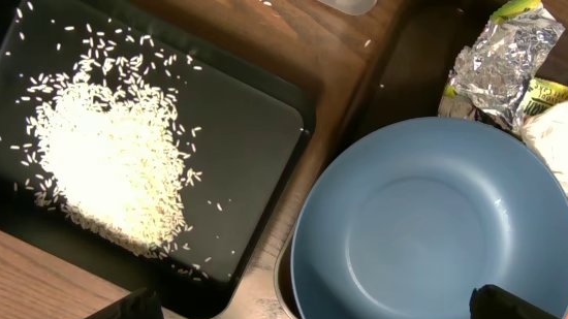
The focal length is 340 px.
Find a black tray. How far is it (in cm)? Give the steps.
Location: (251, 109)
Endpoints: (62, 257), (171, 24)
Size in pixels = √((171 − 62)² + (257 − 24)²) = 257 px
Actual size ≈ 20.0 cm
Distance from the camera = focal length × actual size / size in pixels = 340 × 20.0 / 257 = 26.5 cm
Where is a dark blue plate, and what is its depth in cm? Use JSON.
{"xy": [437, 218], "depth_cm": 27.7}
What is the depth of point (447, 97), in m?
0.252
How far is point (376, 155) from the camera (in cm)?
24.8
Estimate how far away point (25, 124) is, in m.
0.271
